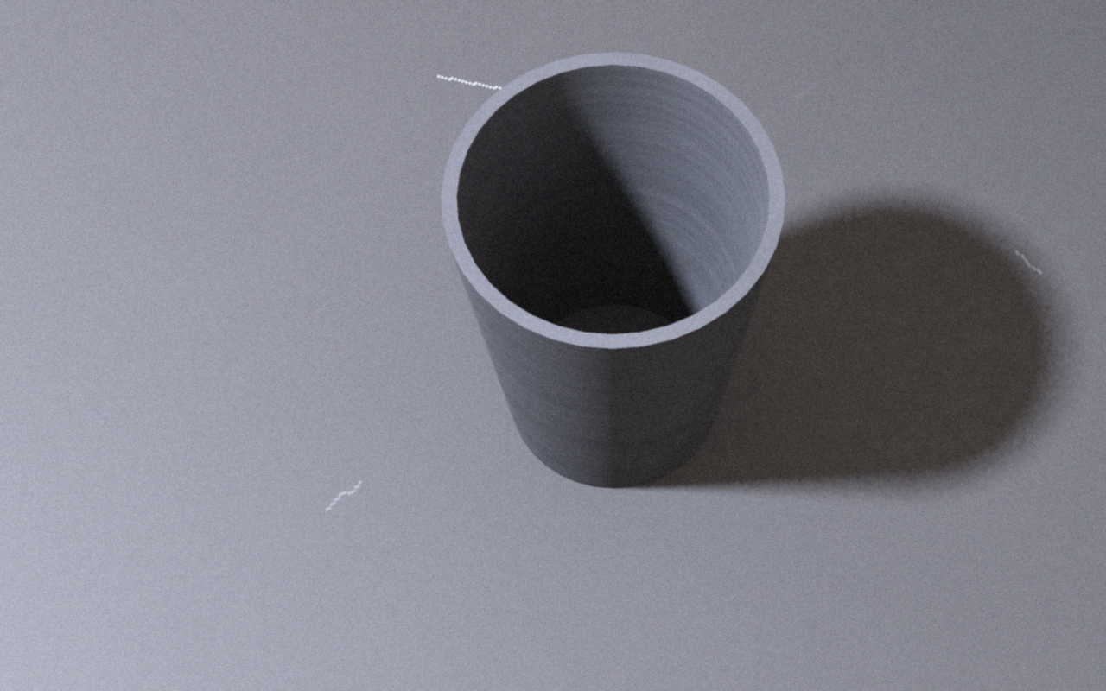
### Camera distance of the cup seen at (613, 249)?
56.8 cm.

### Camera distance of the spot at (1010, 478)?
56.8 cm.

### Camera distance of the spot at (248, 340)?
58.8 cm.

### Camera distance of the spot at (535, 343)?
49.6 cm.

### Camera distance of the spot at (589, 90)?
52.3 cm.

